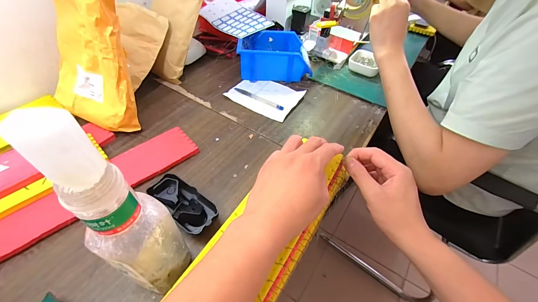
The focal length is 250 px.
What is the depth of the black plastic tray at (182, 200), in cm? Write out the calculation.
Edges: (161, 178), (209, 226)
Physical size ~ 10.0 cm
Apparent size = sqrt((209 - 161)**2 + (226 - 178)**2) = 68 px
Depth = focal length * physical size / apparent size = 250 * 10.0 / 68 = 36.8 cm
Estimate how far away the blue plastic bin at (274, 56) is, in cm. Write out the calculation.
Edges: (237, 53), (307, 53)
Physical size ~ 17.4 cm
Apparent size = 307 - 237 = 70 px
Depth = focal length * physical size / apparent size = 250 * 17.4 / 70 = 62.1 cm
